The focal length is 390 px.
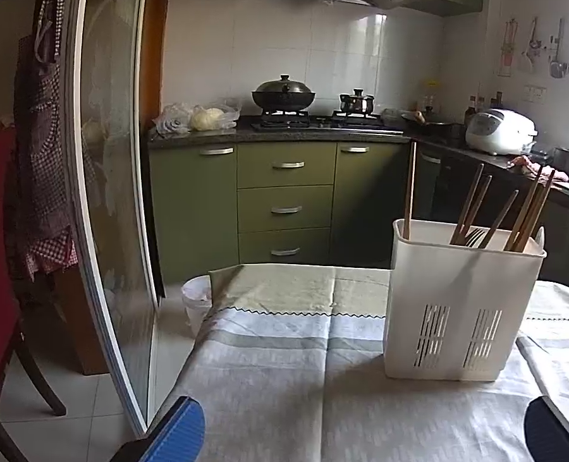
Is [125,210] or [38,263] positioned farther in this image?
[125,210]

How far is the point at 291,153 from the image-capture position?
71.09 inches

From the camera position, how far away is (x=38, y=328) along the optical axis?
1682 millimetres

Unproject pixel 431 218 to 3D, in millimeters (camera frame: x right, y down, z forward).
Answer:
(684, -68, 1742)

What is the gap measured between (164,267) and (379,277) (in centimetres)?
149.8

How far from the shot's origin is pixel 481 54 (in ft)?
6.28

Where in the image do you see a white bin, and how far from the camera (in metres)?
(195, 303), 1.558 metres

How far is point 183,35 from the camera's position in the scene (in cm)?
198.8

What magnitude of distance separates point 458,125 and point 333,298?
6.087ft

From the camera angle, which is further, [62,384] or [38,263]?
[62,384]

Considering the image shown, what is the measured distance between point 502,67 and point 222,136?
156.0 cm

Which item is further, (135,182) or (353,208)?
(353,208)

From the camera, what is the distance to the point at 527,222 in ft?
1.11

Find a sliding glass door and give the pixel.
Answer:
(114,163)

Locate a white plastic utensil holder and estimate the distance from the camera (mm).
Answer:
(458,309), 333 mm

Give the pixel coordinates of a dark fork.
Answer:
[473,239]

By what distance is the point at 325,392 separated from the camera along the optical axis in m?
0.36

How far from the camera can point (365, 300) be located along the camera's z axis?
0.54 metres

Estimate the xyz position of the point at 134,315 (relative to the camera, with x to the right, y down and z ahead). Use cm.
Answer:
(-53.7, 27.2, 128.5)

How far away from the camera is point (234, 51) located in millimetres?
2079

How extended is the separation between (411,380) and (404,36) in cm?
241.5
